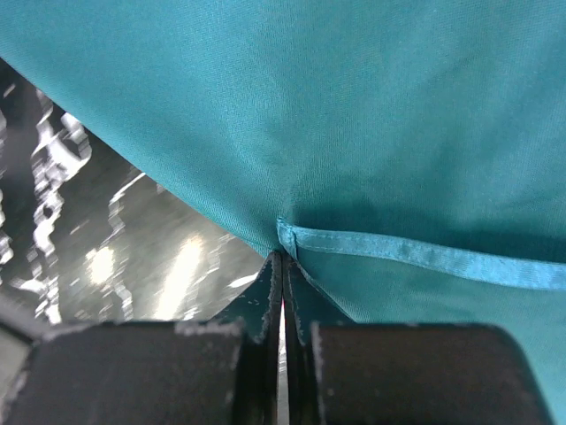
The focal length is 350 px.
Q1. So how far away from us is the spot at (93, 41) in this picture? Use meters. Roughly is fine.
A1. 0.13 meters

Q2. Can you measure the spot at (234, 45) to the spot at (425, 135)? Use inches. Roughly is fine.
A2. 3 inches

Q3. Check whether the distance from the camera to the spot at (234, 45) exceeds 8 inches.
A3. no

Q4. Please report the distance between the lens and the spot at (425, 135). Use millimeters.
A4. 112 millimeters

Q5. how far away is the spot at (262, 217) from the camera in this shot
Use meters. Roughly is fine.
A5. 0.14 meters

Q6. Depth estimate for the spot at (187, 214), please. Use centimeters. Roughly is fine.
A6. 16 centimeters

